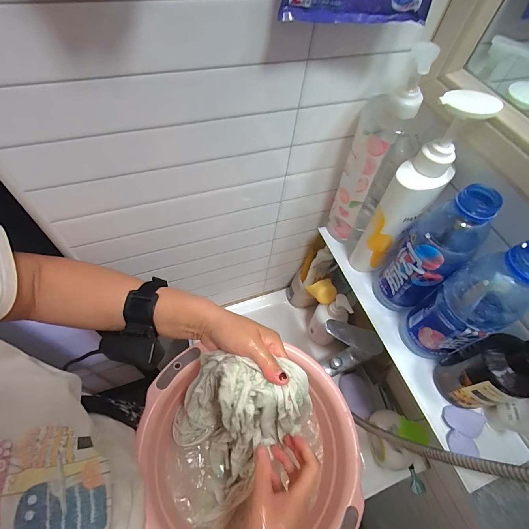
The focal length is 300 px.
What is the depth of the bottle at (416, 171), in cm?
37.9
